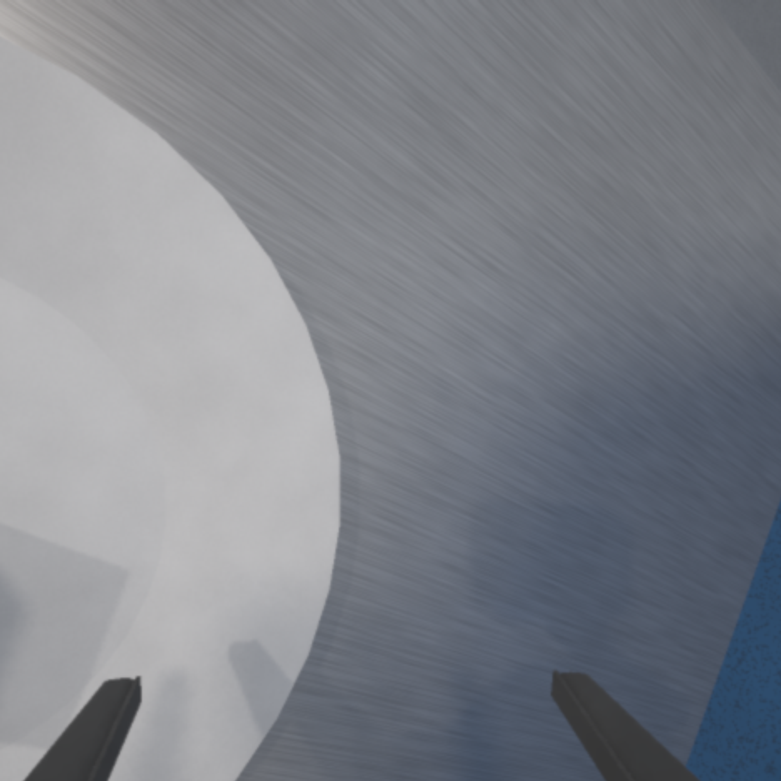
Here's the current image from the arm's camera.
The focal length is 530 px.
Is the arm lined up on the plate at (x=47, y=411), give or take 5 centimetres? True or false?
false
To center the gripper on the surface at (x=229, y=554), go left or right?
left
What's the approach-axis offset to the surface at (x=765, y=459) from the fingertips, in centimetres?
18.1 centimetres
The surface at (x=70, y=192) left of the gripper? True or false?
true
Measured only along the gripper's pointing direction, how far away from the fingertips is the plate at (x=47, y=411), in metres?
0.046 metres
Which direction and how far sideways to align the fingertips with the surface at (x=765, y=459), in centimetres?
right by 25.9 centimetres
